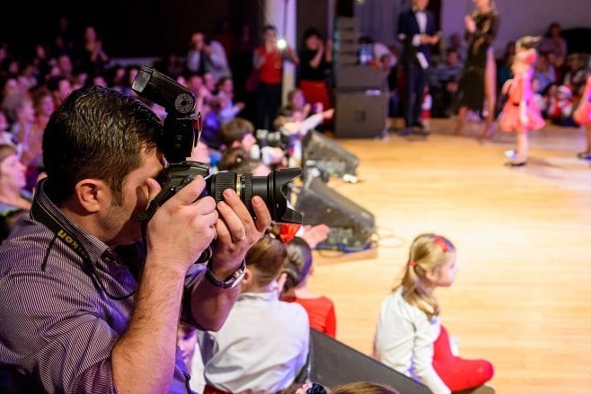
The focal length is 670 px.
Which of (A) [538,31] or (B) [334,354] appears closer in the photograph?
(B) [334,354]

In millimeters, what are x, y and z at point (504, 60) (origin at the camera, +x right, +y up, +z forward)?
(3016, 1968, 9949)

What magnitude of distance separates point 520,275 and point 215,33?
8.16m

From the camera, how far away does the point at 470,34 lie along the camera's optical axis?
780cm

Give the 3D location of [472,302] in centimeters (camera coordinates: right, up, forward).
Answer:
(96, -57, 365)

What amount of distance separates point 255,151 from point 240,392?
283 centimetres

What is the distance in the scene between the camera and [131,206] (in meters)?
1.11

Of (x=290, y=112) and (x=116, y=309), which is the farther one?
(x=290, y=112)

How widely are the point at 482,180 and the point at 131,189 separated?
5.40m

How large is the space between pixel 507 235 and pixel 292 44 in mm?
4956

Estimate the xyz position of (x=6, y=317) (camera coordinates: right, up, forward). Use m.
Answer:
(-0.44, -0.18, 1.00)

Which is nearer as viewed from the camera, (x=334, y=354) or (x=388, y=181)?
(x=334, y=354)

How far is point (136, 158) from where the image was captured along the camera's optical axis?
3.61ft

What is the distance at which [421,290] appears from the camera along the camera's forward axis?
2646 millimetres

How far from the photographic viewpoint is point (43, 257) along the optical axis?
1058mm

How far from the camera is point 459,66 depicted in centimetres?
1008

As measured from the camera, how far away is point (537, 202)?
17.9 feet

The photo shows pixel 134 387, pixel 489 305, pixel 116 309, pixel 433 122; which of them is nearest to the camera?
pixel 134 387

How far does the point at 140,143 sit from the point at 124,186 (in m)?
0.08

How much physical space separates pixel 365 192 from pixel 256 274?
3.79 m

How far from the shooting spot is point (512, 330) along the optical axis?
131 inches

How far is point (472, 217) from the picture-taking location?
5.06 meters

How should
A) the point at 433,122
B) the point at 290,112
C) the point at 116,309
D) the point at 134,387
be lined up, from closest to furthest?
the point at 134,387 → the point at 116,309 → the point at 290,112 → the point at 433,122
